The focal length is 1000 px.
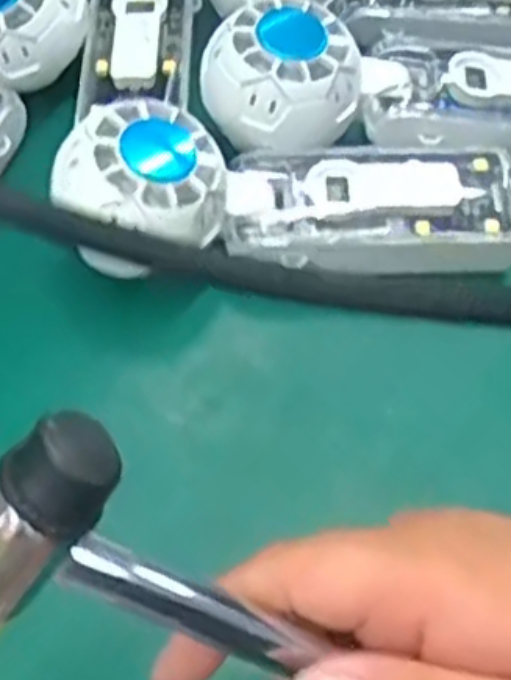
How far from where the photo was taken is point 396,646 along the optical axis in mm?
255

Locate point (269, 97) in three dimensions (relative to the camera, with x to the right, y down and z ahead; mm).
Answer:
(5, -91, 368)

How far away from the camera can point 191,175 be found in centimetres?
34.8

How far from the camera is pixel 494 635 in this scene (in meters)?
0.245

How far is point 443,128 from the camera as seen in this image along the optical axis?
1.260ft

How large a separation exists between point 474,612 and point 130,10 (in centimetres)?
28.8

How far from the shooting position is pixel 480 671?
0.247 meters

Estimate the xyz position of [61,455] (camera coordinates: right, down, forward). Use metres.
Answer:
(-0.039, 0.023, 0.207)

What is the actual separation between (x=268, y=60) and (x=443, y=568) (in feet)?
0.661

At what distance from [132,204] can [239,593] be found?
0.140 m

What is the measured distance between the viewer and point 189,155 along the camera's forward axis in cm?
34.8

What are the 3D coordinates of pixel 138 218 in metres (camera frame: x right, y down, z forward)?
(-0.040, -0.042, 0.339)

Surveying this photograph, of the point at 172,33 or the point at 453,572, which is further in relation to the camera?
the point at 172,33

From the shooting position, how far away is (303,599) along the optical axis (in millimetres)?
256

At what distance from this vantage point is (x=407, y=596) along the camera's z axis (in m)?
0.252

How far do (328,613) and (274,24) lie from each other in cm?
22.4

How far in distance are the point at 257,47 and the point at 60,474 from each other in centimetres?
21.7

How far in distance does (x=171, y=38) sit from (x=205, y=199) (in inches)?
4.00

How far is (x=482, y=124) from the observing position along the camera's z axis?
38.3 centimetres
